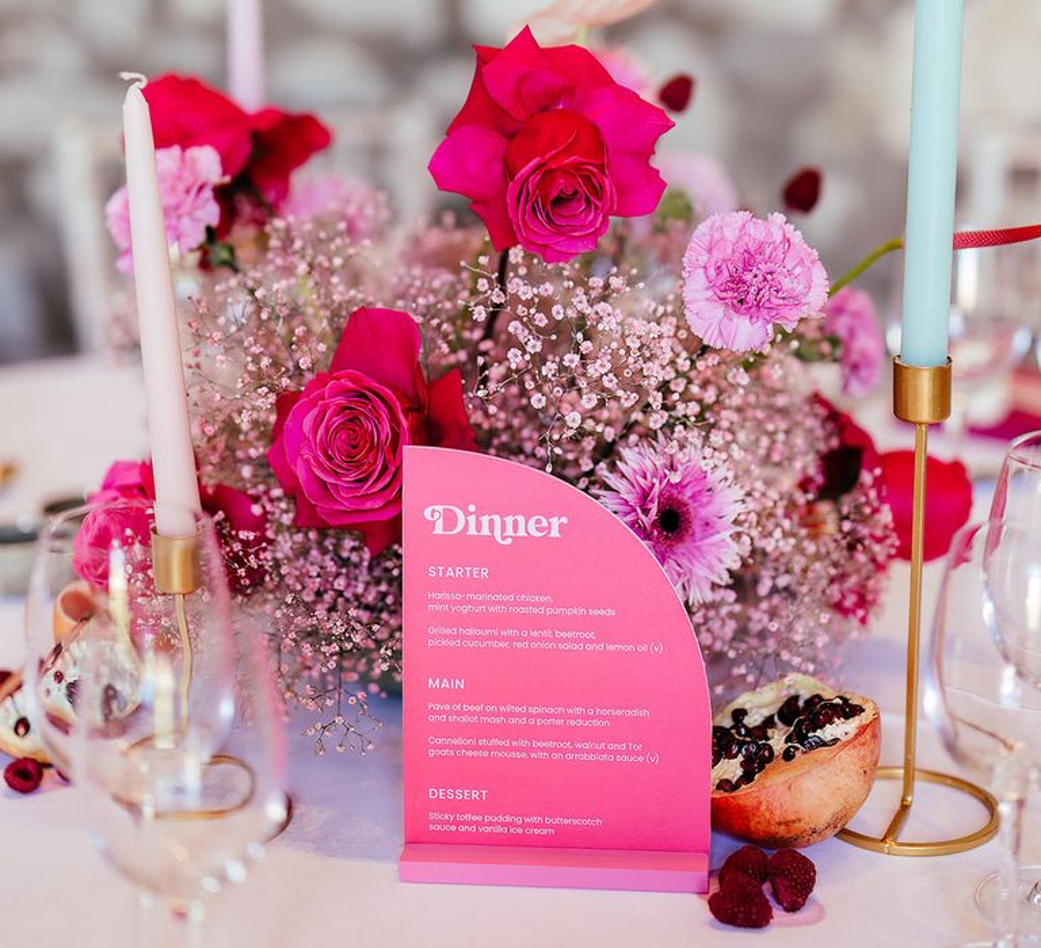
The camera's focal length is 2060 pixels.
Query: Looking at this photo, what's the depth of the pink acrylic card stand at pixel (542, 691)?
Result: It's about 94.6 cm away.
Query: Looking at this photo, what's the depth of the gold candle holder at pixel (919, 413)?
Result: It's about 98.3 cm away.
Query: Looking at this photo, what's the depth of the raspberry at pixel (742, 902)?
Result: It's about 90.3 cm away.
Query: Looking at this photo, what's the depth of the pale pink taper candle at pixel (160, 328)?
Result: It's about 94.0 cm away.
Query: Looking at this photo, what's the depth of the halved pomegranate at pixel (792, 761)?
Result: It's about 95.1 cm away.
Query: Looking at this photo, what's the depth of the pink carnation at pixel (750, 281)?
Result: It's about 96.5 cm away.
